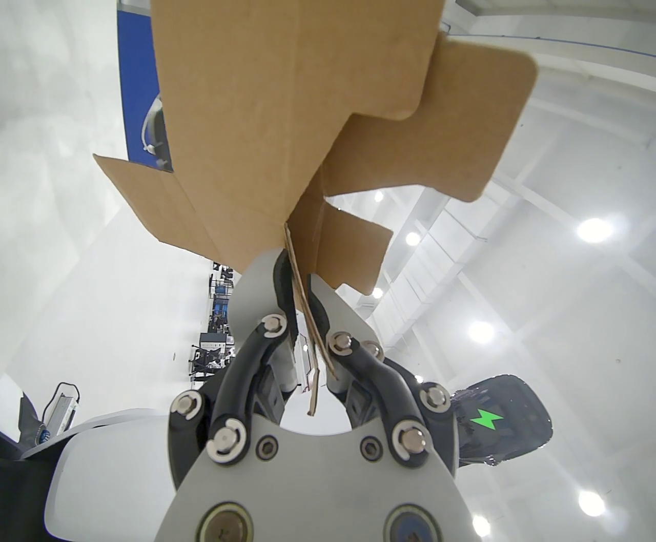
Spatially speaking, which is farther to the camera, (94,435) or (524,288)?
(524,288)

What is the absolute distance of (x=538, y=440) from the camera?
41.4 cm

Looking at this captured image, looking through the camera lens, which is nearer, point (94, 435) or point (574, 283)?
point (94, 435)

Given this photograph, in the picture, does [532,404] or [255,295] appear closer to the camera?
[255,295]

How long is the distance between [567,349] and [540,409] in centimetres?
412.7

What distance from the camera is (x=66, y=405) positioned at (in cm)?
123.2

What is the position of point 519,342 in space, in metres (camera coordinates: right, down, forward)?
(3.224, 1.032, 3.798)

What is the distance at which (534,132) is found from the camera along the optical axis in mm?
3562

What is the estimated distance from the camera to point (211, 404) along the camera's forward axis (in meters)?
0.073

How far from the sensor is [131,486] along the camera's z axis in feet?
1.001

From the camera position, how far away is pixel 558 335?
3.291m

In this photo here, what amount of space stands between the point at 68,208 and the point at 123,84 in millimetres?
244

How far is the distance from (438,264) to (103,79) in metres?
5.723

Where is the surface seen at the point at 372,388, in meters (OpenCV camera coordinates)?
(0.016, 0.034, 0.074)

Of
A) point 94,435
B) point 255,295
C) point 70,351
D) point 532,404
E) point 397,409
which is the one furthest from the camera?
point 70,351

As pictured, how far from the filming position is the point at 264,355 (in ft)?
0.262

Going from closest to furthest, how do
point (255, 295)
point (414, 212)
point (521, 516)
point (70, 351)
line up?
point (255, 295), point (70, 351), point (521, 516), point (414, 212)

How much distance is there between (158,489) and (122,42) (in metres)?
0.665

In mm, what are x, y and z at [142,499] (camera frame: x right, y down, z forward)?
(-239, 298, 300)

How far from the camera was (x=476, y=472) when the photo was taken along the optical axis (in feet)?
11.329

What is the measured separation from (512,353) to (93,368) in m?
5.368

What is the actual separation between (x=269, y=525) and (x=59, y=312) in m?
2.030

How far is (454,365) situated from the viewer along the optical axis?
4.910 m
